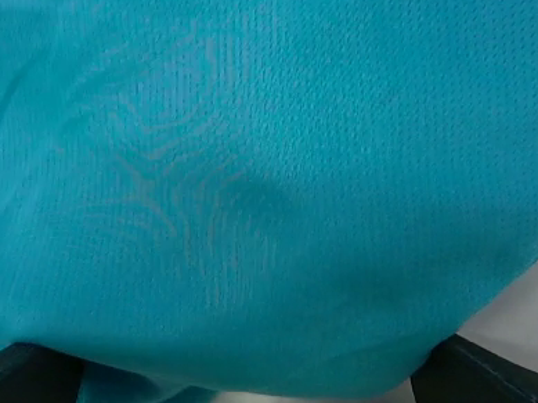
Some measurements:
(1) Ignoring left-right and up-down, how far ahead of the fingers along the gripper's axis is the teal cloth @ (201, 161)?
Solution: 0.013m.
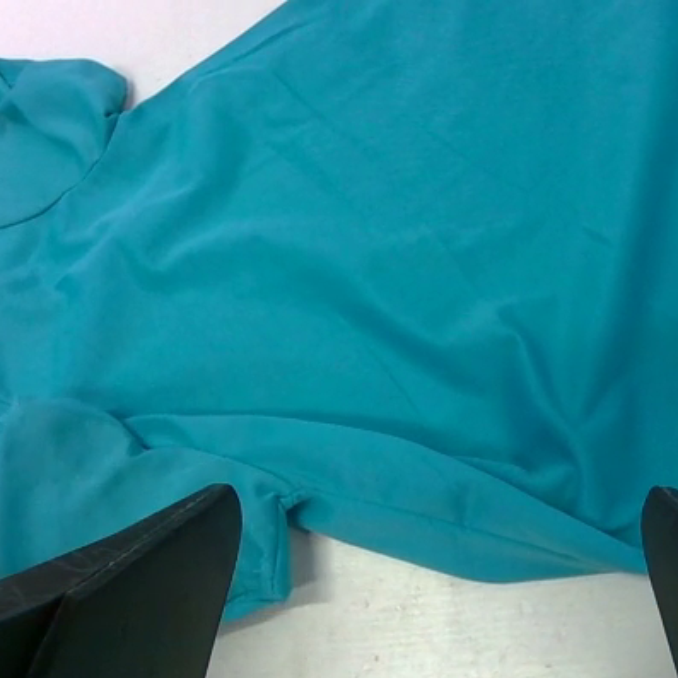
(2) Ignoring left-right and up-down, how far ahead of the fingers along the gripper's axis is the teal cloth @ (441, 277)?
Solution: 0.195m.
